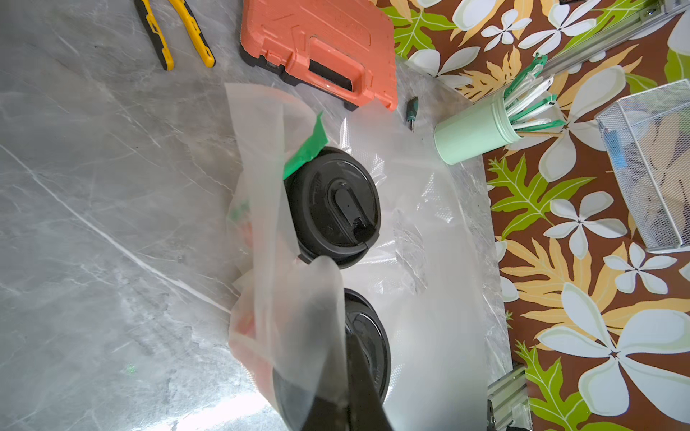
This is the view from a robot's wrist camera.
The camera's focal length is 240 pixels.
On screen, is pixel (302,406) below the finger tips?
Yes

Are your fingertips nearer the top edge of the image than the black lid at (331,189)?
No

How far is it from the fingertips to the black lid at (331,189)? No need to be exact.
Roughly 4 inches

